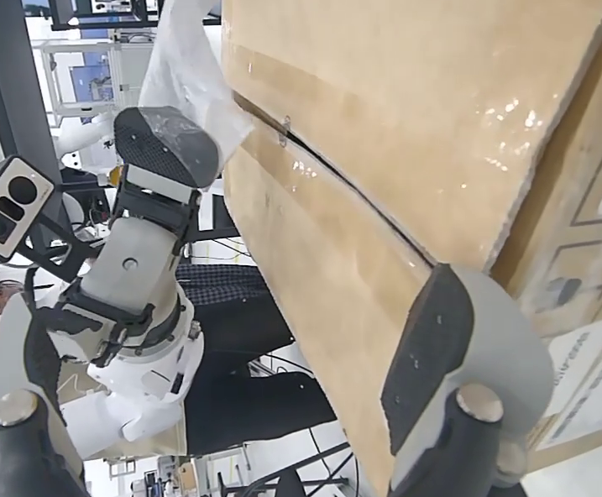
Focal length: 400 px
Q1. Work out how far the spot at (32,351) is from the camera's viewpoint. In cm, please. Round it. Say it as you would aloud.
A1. nine centimetres

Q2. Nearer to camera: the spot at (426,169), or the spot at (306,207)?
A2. the spot at (426,169)

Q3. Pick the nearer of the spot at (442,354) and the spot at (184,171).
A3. the spot at (442,354)

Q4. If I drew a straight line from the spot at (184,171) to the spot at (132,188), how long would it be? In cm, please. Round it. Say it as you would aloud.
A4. four centimetres

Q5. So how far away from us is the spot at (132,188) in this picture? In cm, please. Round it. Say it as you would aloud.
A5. twenty-three centimetres

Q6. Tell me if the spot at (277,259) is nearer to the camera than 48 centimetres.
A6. yep

